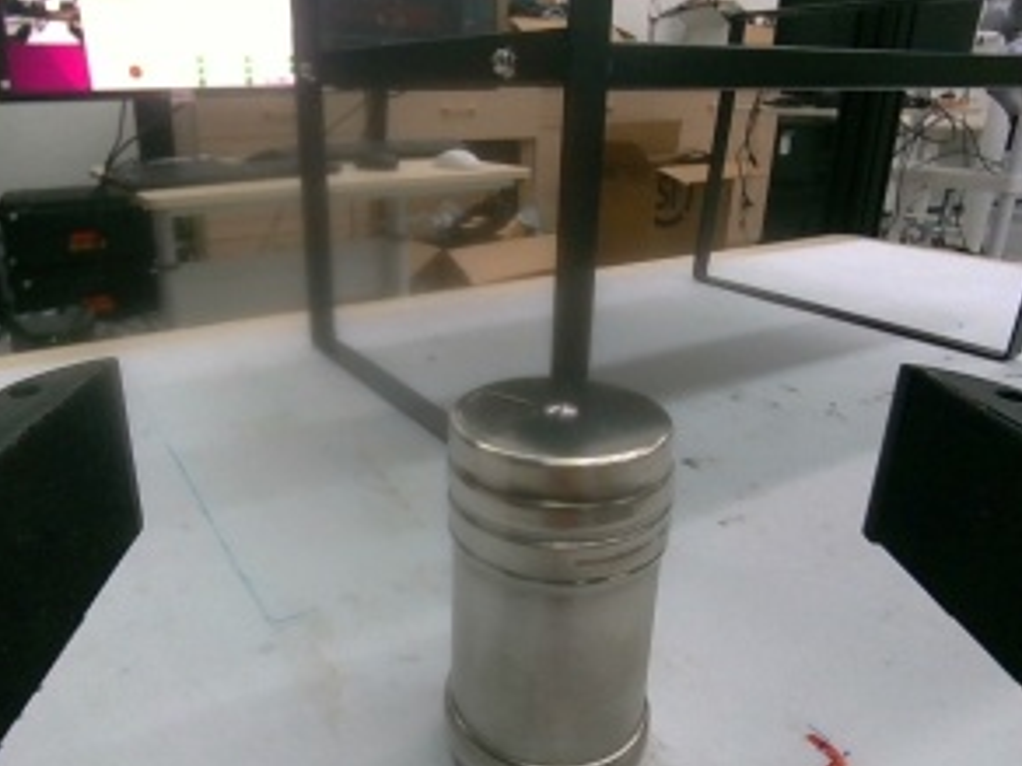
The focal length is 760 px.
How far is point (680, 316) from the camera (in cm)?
47.1
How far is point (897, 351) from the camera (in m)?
0.410
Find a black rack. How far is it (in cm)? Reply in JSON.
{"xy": [568, 57], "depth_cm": 20.8}
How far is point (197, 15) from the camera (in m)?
1.533
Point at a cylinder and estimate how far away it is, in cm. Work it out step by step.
Location: (561, 449)
Edge pixels: (458, 578), (657, 580)
Size in pixels = √((657 − 458)² + (580 − 578)²) = 199 px
Actual size ≈ 3.6 cm
Distance = focal length × actual size / size in pixels = 760 × 3.6 / 199 = 13.7 cm
